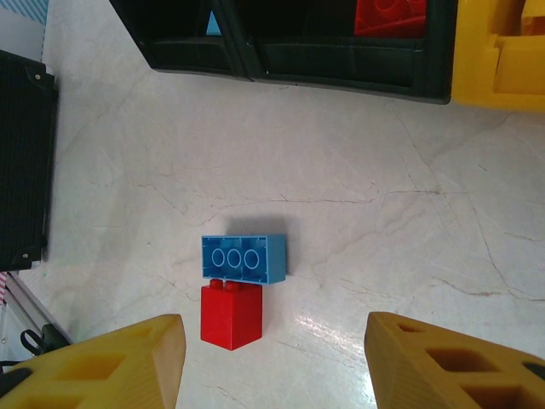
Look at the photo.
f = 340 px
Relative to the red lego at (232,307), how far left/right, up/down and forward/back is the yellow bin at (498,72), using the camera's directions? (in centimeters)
right by 11.1 cm, then up by 11.7 cm, then back by 9.6 cm
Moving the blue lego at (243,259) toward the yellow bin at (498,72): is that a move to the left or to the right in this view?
right
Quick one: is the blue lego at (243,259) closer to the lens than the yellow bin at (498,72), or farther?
farther
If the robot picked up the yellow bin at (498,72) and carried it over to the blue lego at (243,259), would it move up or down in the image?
down
